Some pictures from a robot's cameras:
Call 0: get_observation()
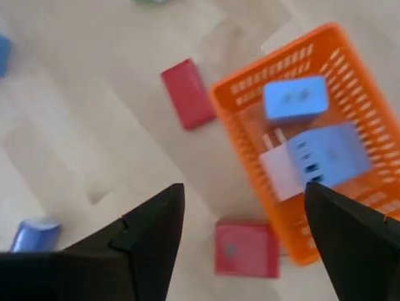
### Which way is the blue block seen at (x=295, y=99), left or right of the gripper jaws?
right

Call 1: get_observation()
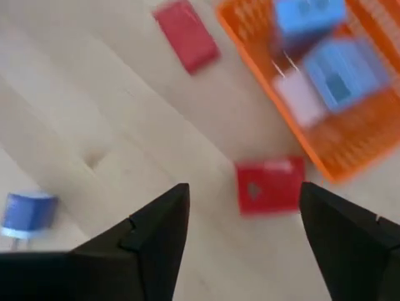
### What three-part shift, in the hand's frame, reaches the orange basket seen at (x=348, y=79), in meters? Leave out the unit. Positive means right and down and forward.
[+0.08, -0.03, +0.10]

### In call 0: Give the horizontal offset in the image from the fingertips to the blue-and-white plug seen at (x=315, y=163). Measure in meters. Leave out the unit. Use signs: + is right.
+0.06

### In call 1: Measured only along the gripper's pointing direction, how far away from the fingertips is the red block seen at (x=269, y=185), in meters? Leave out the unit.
0.09

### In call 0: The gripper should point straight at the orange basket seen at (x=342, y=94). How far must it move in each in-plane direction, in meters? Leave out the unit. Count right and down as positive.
[+0.09, -0.02]

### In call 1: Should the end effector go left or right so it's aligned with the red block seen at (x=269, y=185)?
right

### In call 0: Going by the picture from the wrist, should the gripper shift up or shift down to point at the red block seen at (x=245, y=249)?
down

